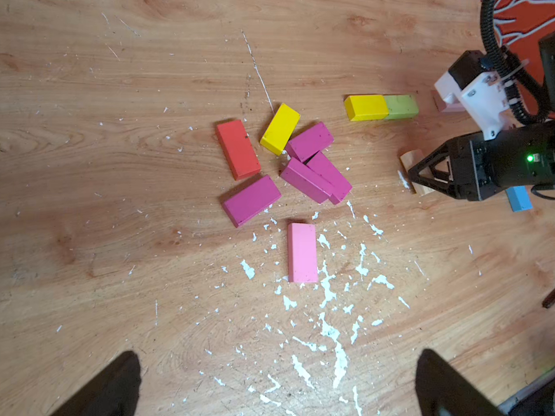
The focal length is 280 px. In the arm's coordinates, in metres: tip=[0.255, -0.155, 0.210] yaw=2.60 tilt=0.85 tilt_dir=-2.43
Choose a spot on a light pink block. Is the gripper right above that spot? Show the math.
Light pink block: pixel (302, 249)
Going straight down, the gripper lands at: (211, 327)
Offset right in the image: about 0.090 m
Offset up in the image: about 0.073 m
Image right, in the arm's axes = (cos(yaw), sin(yaw)) = (cos(2.60), sin(2.60)) = (-0.857, 0.516)
Image up, in the arm's axes = (-sin(yaw), cos(yaw)) = (-0.516, -0.857)
Move = offset right * image right + offset up * image up = 0.090 * (-0.857, 0.516) + 0.073 * (-0.516, -0.857) = (-0.115, -0.016) m
Goal = tip + move = (0.255, -0.155) + (-0.115, -0.016) = (0.140, -0.171) m
Length of the move = sqrt((-0.115)^2 + (-0.016)^2) = 0.116 m
Lined up (within 0.02 m)? 0.116 >= 0.02, so no
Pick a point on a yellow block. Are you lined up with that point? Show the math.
Yellow block: pixel (277, 134)
Going straight down, the gripper lands at: (211, 327)
Offset right in the image: about 0.061 m
Offset up in the image: about 0.199 m
Image right, in the arm's axes = (cos(yaw), sin(yaw)) = (cos(2.60), sin(2.60)) = (-0.857, 0.516)
Image up, in the arm's axes = (-sin(yaw), cos(yaw)) = (-0.516, -0.857)
Move = offset right * image right + offset up * image up = 0.061 * (-0.857, 0.516) + 0.199 * (-0.516, -0.857) = (-0.155, -0.139) m
Goal = tip + move = (0.255, -0.155) + (-0.155, -0.139) = (0.100, -0.294) m
Length of the move = sqrt((-0.155)^2 + (-0.139)^2) = 0.208 m
Lined up (within 0.02 m)? 0.208 >= 0.02, so no
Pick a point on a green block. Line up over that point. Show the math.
Green block: pixel (403, 108)
Going straight down, the gripper lands at: (211, 327)
Offset right in the image: about 0.256 m
Offset up in the image: about 0.277 m
Image right, in the arm's axes = (cos(yaw), sin(yaw)) = (cos(2.60), sin(2.60)) = (-0.857, 0.516)
Image up, in the arm's axes = (-sin(yaw), cos(yaw)) = (-0.516, -0.857)
Move = offset right * image right + offset up * image up = 0.256 * (-0.857, 0.516) + 0.277 * (-0.516, -0.857) = (-0.362, -0.105) m
Goal = tip + move = (0.255, -0.155) + (-0.362, -0.105) = (-0.107, -0.260) m
Length of the move = sqrt((-0.362)^2 + (-0.105)^2) = 0.377 m
Already lined up (within 0.02 m)? 0.377 >= 0.02, so no
